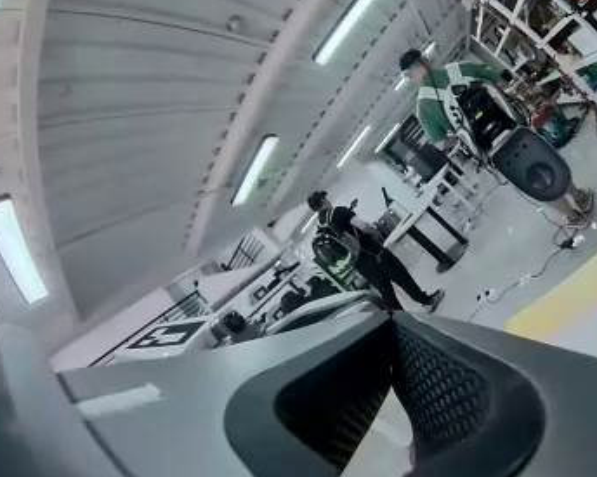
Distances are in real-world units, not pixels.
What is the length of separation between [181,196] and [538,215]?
12.535 ft

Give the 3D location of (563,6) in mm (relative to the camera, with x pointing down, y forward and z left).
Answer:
(-1555, 700, -1672)

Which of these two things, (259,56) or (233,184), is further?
(233,184)

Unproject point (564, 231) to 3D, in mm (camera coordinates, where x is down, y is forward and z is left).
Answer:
(52, 1189, -1755)

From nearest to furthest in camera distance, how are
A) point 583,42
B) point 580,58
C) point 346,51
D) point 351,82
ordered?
point 583,42, point 580,58, point 346,51, point 351,82

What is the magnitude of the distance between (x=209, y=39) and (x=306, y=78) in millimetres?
1493

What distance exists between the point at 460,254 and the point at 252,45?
3102mm

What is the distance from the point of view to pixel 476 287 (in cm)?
193.2

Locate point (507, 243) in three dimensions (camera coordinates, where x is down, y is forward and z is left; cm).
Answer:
(13.0, 185.3, -180.7)

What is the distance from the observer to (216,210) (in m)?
3.735

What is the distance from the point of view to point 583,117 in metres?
1.498

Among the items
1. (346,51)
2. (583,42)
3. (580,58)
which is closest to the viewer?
(583,42)

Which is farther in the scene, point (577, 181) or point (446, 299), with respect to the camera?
point (446, 299)

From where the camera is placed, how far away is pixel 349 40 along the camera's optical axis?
2664 mm

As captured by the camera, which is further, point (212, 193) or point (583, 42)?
point (212, 193)

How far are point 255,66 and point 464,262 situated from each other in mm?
2957

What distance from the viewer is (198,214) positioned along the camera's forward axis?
3761mm

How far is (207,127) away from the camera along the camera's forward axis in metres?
2.603

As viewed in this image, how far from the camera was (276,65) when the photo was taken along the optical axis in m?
2.187

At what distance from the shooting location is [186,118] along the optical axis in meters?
2.312

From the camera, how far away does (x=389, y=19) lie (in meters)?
2.665

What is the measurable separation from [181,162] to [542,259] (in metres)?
3.361

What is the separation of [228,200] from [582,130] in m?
4.430
